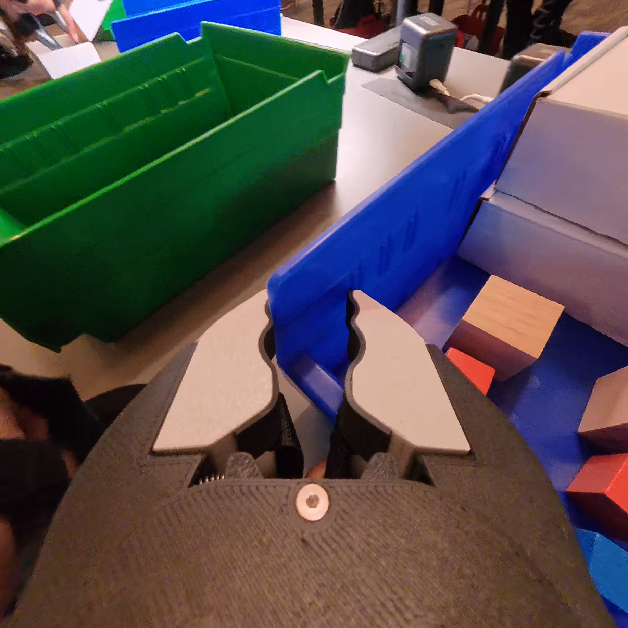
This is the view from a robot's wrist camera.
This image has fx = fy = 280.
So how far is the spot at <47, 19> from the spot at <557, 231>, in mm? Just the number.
995
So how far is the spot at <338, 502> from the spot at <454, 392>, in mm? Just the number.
45
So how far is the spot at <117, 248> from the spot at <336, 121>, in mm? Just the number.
204
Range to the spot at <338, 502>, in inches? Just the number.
2.0
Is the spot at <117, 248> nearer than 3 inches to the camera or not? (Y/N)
N
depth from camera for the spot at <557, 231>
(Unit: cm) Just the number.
16.2
